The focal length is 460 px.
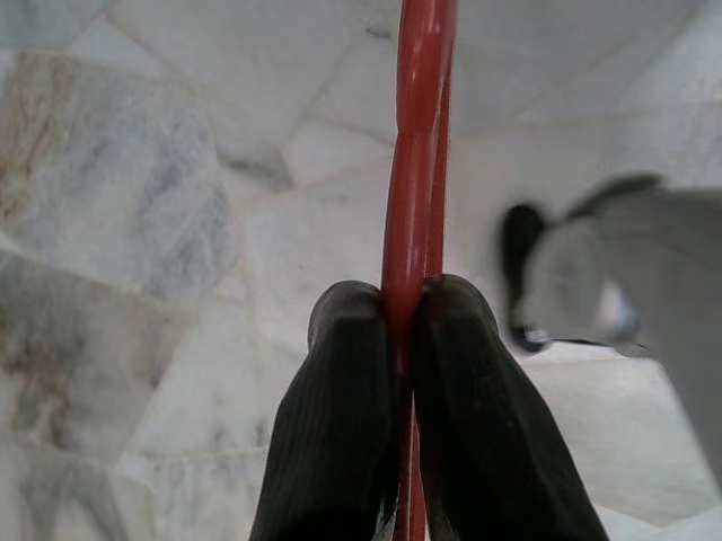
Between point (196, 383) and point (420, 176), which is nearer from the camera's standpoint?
point (420, 176)

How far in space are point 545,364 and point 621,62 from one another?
403 millimetres

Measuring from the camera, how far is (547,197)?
1.949ft

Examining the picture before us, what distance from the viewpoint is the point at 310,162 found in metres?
0.639

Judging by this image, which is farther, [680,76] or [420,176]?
[680,76]

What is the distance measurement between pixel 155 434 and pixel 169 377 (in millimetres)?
113

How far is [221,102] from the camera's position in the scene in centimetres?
64.4

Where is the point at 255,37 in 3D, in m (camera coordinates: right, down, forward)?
(-0.151, -0.317, 0.621)

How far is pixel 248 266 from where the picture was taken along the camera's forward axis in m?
0.682

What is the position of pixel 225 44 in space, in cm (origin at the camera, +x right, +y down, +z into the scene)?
(-19.5, -31.2, 62.9)

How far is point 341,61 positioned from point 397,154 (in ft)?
1.914

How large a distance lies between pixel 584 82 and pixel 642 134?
0.321 ft

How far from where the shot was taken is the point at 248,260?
26.77 inches

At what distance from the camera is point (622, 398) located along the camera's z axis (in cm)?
63.5

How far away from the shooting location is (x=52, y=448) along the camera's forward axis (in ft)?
2.660

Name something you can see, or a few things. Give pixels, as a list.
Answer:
- red hanger [411, 145]

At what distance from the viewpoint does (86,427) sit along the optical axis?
785 mm

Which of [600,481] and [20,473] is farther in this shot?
[20,473]
